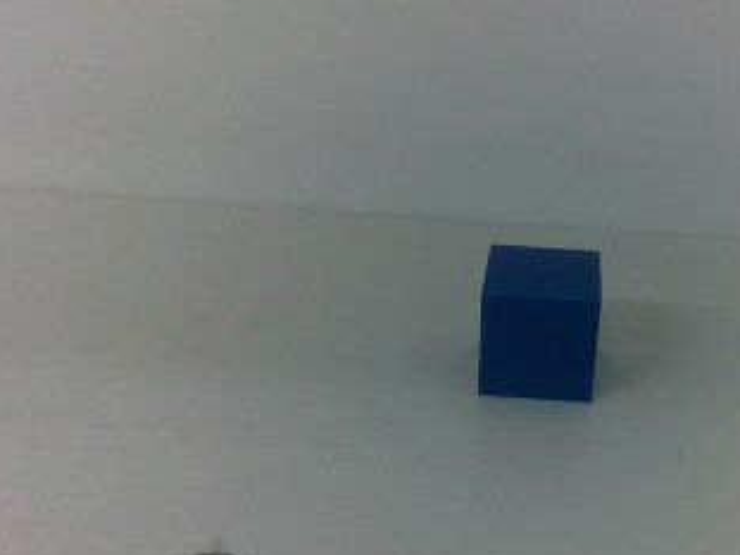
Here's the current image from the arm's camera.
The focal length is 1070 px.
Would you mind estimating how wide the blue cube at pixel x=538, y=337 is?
Something like 5.0 cm.

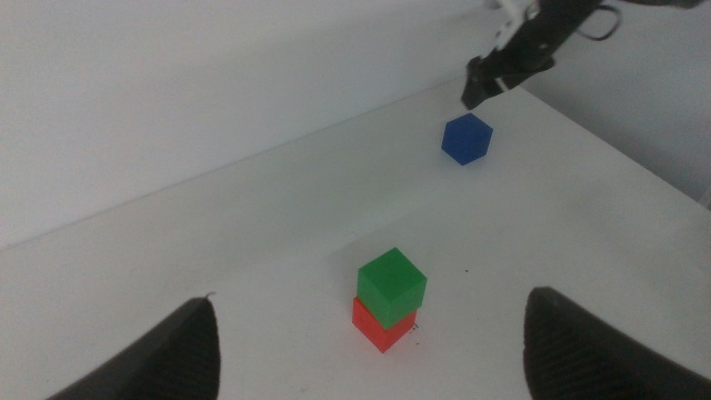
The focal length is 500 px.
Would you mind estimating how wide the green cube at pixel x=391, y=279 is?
Something like 6.5 cm.

